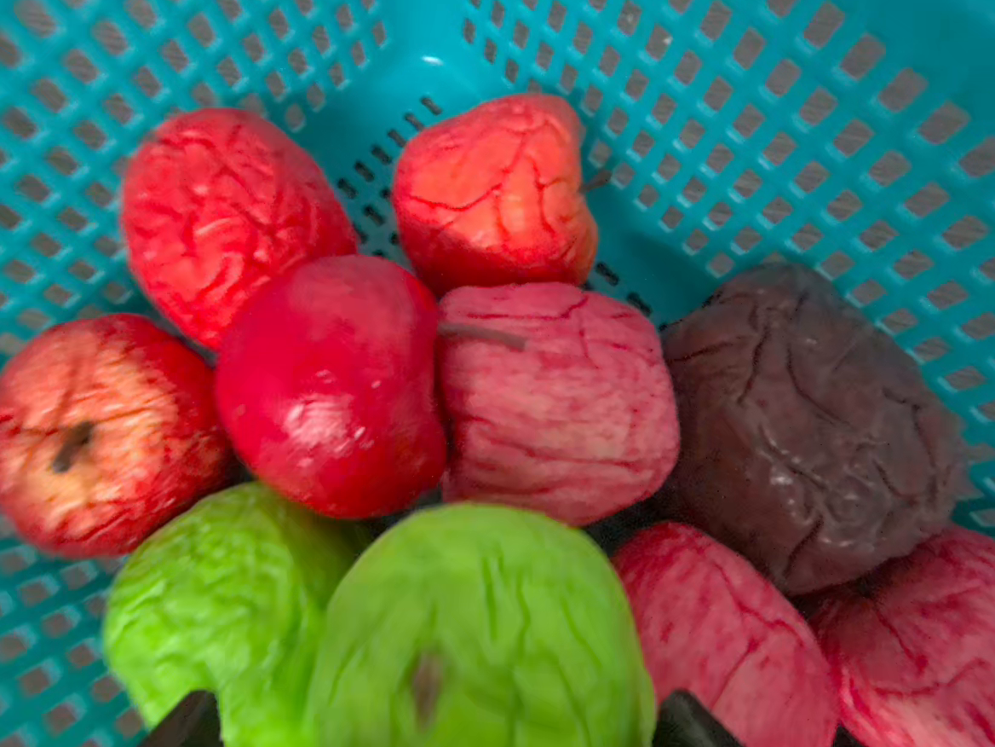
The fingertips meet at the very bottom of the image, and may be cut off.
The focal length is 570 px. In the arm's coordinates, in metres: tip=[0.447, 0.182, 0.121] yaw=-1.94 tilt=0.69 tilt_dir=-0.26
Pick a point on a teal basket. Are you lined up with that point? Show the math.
Teal basket: at (986, 141)
Spot straight below the gripper: (456, 716)
Gap right in the image ≈ 0.105 m
Gap up in the image ≈ 0.101 m
Image right, in the arm's axes = (cos(yaw), sin(yaw)) = (cos(-1.94), sin(-1.94)) = (-0.361, -0.933)
Image up, in the arm's axes = (-sin(yaw), cos(yaw)) = (0.933, -0.361)
Move = gap right * image right + gap up * image up = 0.105 * (-0.361, -0.933) + 0.101 * (0.933, -0.361) = (0.056, -0.134) m
Target = tip + move = (0.447, 0.182) + (0.056, -0.134) = (0.503, 0.048) m
Distance to move = sqrt(0.056^2 + (-0.134)^2) = 0.145 m
Lined up (within 0.02 m)? 0.145 >= 0.02, so no
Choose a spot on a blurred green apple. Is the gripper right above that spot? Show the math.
Blurred green apple: at (482, 698)
Spot straight below the gripper: (456, 716)
Gap right in the image ≈ 0.005 m
Gap up in the image ≈ 0.007 m
Image right, in the arm's axes = (cos(yaw), sin(yaw)) = (cos(-1.94), sin(-1.94)) = (-0.361, -0.933)
Image up, in the arm's axes = (-sin(yaw), cos(yaw)) = (0.933, -0.361)
Move = gap right * image right + gap up * image up = 0.005 * (-0.361, -0.933) + 0.007 * (0.933, -0.361) = (0.005, -0.007) m
Target = tip + move = (0.447, 0.182) + (0.005, -0.007) = (0.452, 0.175) m
Distance to move = sqrt(0.005^2 + (-0.007)^2) = 0.009 m
Lined up (within 0.02 m)? 0.009 < 0.02, so yes
